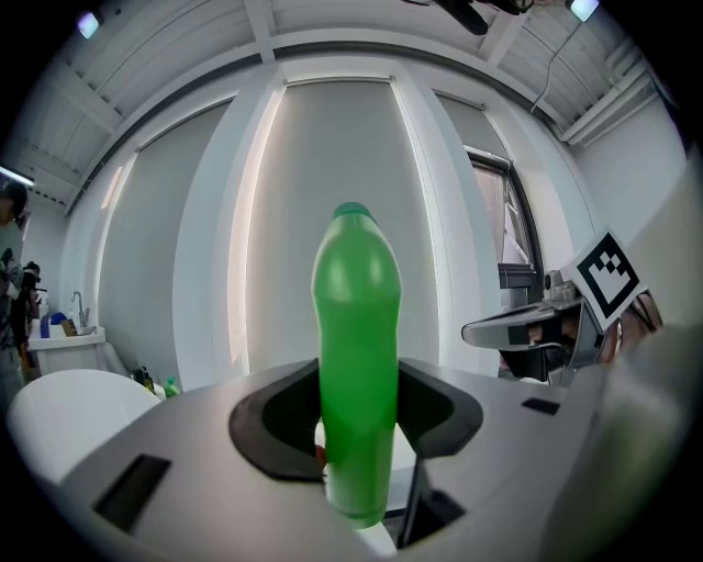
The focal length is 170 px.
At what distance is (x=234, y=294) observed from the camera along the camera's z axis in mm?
518

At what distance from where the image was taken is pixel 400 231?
2.046ft

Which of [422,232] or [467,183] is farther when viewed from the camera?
[422,232]

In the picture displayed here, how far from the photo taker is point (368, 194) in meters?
0.638

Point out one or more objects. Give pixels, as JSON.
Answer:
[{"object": "bottle", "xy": [354, 352]}]

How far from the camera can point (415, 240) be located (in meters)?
0.621

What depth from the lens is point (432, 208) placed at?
614mm

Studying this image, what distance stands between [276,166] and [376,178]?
46.4cm

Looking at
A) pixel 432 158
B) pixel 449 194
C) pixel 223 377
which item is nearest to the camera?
pixel 223 377

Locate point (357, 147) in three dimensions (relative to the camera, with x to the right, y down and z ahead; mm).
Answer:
(25, -630, 670)

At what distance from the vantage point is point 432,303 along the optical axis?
593mm

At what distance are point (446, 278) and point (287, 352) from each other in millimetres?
640

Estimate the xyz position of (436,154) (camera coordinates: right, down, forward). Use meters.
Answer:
(0.342, -0.507, 0.535)

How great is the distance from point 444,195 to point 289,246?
613mm

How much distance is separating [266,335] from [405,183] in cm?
84.3

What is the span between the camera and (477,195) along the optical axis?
17.58 inches

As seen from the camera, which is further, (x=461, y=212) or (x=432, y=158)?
(x=432, y=158)

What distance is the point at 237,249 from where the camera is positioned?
54.5cm
